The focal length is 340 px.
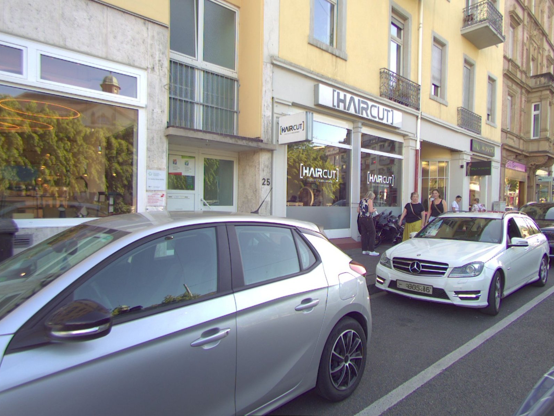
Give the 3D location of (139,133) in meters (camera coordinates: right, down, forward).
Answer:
(-2.42, -1.26, 6.03)

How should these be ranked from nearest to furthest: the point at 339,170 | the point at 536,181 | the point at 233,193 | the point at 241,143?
the point at 241,143 → the point at 233,193 → the point at 339,170 → the point at 536,181

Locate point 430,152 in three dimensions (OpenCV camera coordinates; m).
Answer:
(6.86, -2.41, 15.31)

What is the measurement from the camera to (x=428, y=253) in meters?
5.07

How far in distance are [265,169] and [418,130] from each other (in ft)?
23.4

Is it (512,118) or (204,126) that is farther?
(512,118)

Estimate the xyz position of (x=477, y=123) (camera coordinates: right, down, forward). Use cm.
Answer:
(912, -369, 1553)

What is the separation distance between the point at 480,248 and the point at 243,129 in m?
5.43

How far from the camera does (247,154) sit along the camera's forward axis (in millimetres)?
8040

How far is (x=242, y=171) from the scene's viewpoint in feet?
26.9

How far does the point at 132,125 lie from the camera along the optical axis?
649 centimetres

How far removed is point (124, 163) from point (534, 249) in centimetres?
793

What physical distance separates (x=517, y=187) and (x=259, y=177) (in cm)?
2056

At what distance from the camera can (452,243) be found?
540 centimetres

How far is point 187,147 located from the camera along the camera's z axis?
746 cm

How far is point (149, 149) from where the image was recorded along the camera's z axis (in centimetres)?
605

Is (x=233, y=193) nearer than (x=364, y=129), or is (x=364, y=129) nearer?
(x=233, y=193)

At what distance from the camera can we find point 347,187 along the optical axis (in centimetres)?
1033

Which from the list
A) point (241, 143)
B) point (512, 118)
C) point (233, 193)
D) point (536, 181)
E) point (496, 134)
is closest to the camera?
point (241, 143)

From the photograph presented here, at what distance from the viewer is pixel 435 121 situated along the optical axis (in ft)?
42.6

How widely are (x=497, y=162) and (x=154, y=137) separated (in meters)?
17.6

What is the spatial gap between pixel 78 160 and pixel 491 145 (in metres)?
17.7

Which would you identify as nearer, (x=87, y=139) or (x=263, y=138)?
(x=263, y=138)
